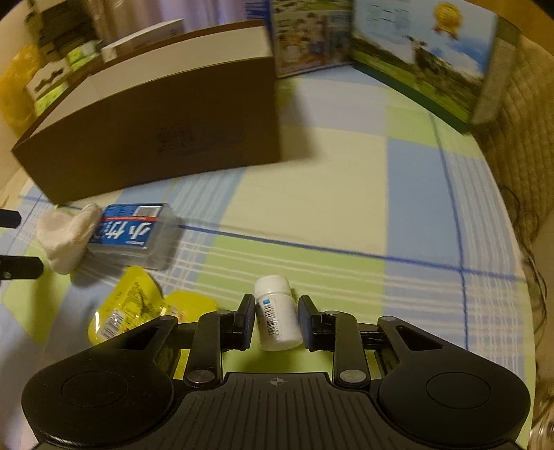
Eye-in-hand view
How far away does the spot at <287, 355> sit from the point where this was shot?
Looks like 163 mm.
Report the depth value at the spot at <418, 227>.
It's about 210 mm away.
What distance is the spot at <440, 142> from the camera at?
Depth: 276 mm.
